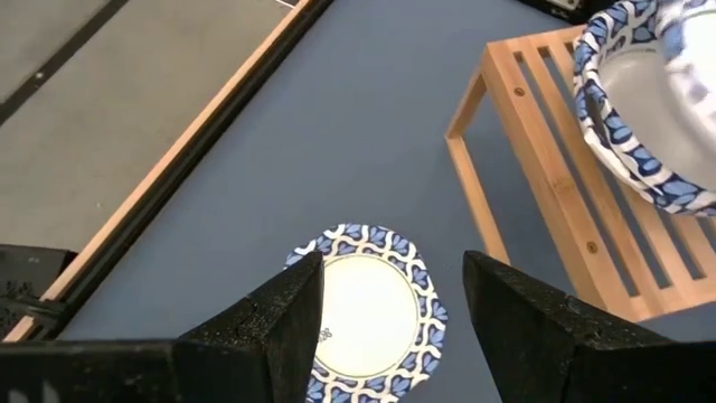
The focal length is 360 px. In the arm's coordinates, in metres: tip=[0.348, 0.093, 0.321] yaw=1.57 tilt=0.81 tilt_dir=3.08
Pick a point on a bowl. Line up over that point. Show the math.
Bowl: pixel (620, 73)
Going straight down, the gripper lands at: (355, 351)
Gap right in the image ≈ 0.201 m
Gap up in the image ≈ 0.187 m
Image right, in the arm's axes = (cos(yaw), sin(yaw)) = (cos(1.57), sin(1.57)) = (0.001, 1.000)
Image up, in the arm's axes = (-sin(yaw), cos(yaw)) = (-1.000, 0.001)
Move = gap right × image right + gap up × image up = 0.201 × (0.001, 1.000) + 0.187 × (-1.000, 0.001) = (-0.187, 0.201) m
Goal = tip + move = (0.348, 0.093) + (-0.187, 0.201) = (0.161, 0.294) m
Distance to move = √((-0.187)² + 0.201²) = 0.275 m
Lined up to begin with (within 0.02 m)? 0.275 ≥ 0.02, so no
